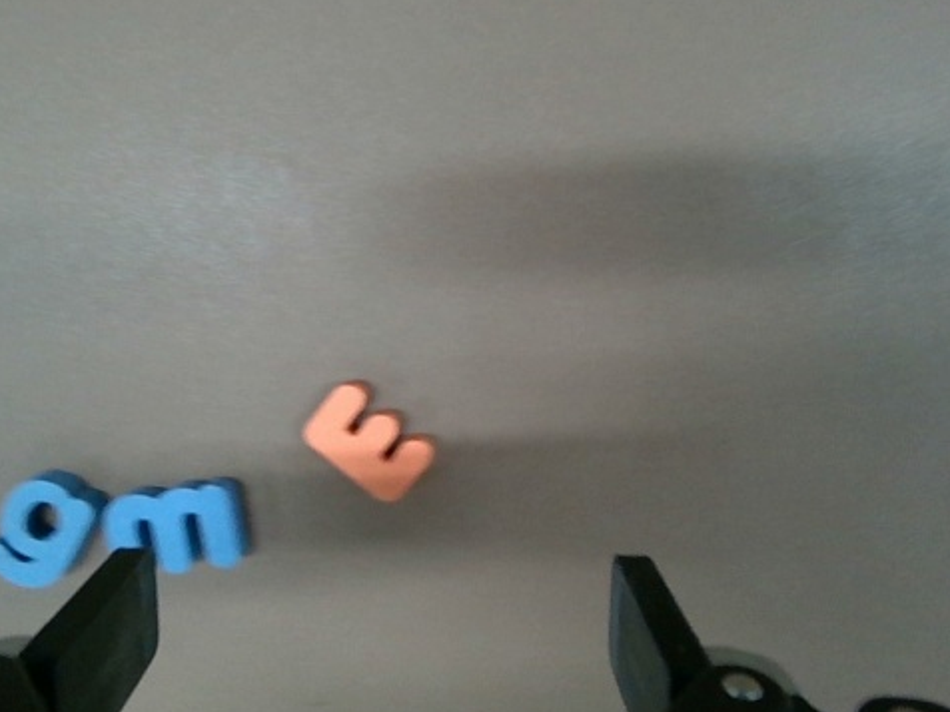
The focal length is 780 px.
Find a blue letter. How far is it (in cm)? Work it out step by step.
Position in the image: (52, 509)
Edge pixels: (16, 584), (70, 476)
Size in pixels = sqrt((70 - 16)^2 + (584 - 476)^2) = 121 px
Physical size ≈ 3.5 cm
Distance = focal length * physical size / size in pixels = 780 * 3.5 / 121 = 22.6 cm
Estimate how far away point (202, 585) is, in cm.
22.3
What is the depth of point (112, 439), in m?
0.219
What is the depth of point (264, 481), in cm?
21.8
